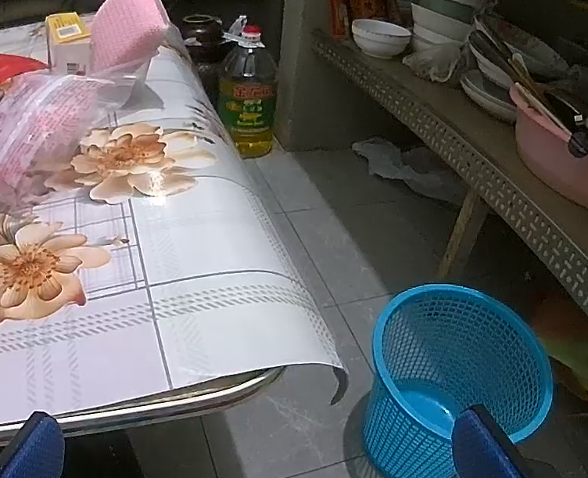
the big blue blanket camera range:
not in the image
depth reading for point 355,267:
38.7 inches
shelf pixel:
533,174
